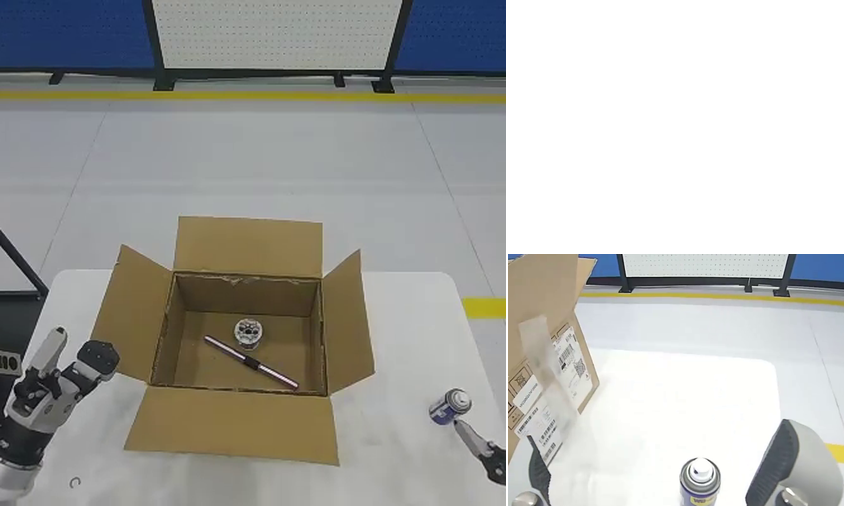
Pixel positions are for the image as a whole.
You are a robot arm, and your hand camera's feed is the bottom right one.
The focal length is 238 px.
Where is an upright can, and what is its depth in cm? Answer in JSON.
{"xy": [700, 490], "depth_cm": 24.6}
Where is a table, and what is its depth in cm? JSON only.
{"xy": [674, 389], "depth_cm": 46.3}
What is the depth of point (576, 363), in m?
0.400
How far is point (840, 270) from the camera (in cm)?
186.1
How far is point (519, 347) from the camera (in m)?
0.276
